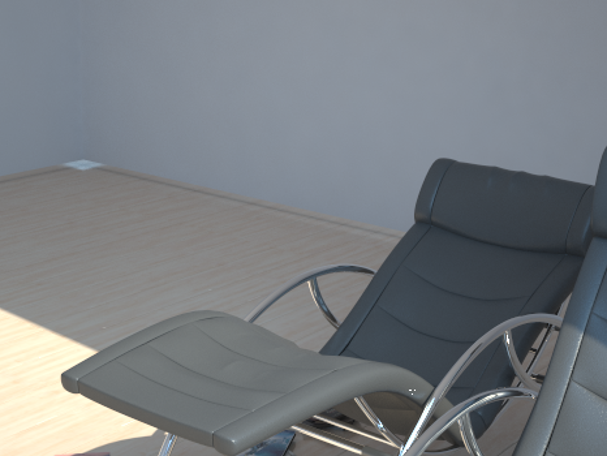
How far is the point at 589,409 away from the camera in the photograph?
123 inches

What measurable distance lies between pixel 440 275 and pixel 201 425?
62.3 inches

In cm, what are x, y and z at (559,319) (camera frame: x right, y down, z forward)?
(85, 30, 382)

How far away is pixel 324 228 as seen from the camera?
6960 mm

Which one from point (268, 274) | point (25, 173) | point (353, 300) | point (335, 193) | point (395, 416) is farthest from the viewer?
point (25, 173)

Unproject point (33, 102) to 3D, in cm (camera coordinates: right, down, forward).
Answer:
(-187, -87, 803)

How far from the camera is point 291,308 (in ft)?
18.4

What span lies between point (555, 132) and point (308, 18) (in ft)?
5.73

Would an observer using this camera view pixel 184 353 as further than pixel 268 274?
No

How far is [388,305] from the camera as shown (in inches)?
162

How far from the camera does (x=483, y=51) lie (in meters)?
6.18

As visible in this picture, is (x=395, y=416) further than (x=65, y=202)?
No

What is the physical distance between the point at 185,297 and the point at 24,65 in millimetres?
2932

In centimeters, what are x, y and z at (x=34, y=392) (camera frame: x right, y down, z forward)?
(-105, 64, 464)

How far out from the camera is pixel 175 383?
304cm

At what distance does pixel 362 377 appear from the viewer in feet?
9.96

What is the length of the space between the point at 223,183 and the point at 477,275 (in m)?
3.73

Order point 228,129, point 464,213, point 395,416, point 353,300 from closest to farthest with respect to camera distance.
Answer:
1. point 395,416
2. point 464,213
3. point 353,300
4. point 228,129

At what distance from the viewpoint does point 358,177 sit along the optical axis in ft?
22.6

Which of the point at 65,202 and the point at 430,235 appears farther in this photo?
the point at 65,202

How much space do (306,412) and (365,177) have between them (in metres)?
4.08

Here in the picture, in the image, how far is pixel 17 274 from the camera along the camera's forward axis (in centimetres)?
605

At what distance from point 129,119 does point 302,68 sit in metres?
1.63
